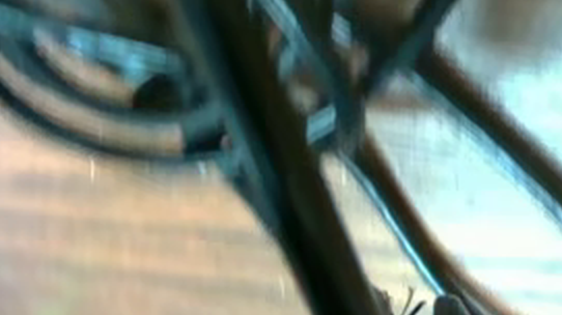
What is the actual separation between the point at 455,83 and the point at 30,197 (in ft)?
0.44

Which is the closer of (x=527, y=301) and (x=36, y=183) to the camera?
(x=527, y=301)

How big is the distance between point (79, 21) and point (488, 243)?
93mm

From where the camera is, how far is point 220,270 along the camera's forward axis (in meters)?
0.19

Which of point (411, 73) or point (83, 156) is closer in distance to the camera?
point (411, 73)

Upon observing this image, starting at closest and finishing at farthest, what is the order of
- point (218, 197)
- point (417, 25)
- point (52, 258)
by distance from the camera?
1. point (417, 25)
2. point (218, 197)
3. point (52, 258)

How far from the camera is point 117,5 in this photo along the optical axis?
0.13 meters

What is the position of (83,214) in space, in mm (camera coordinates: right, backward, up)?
(-51, -199, -14)

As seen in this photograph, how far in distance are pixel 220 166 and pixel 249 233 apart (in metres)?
0.02

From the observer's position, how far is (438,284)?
154mm

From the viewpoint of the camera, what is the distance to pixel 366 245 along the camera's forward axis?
0.16 m

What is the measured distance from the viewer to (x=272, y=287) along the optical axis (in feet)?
0.61

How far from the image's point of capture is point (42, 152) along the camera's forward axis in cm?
18.5

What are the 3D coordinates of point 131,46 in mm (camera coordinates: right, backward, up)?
(-27, -135, 21)

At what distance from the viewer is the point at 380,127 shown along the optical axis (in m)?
0.13

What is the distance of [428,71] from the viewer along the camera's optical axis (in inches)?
4.45

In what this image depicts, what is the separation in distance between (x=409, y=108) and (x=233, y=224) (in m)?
0.07

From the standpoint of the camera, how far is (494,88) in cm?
11.0

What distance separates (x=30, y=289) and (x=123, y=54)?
138 mm

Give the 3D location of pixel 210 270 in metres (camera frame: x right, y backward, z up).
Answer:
(-0.017, -0.193, -0.030)

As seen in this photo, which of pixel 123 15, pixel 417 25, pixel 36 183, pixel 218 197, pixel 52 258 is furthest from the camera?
pixel 52 258

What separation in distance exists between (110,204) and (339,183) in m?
0.07
